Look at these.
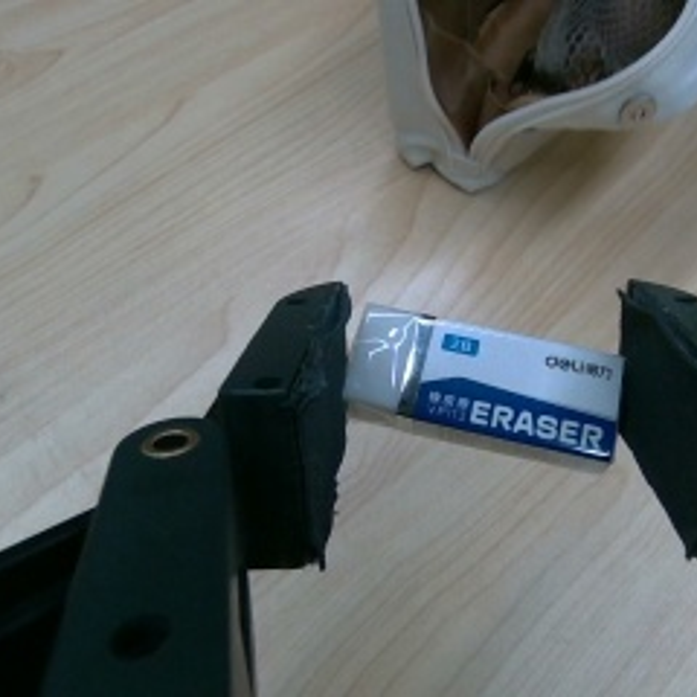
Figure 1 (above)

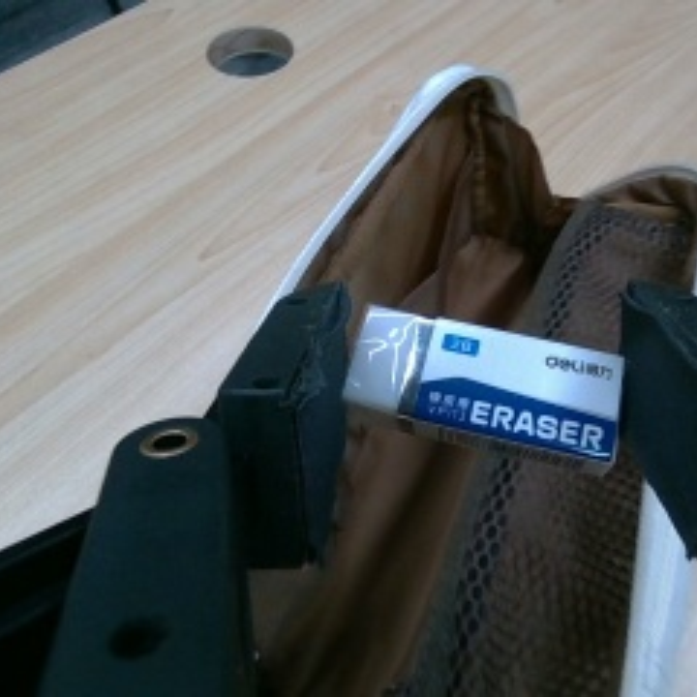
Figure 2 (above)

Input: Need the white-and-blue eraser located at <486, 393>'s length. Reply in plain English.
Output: close to 1.7 inches
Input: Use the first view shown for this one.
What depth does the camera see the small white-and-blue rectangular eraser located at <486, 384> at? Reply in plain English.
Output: Approximately 3.8 inches.
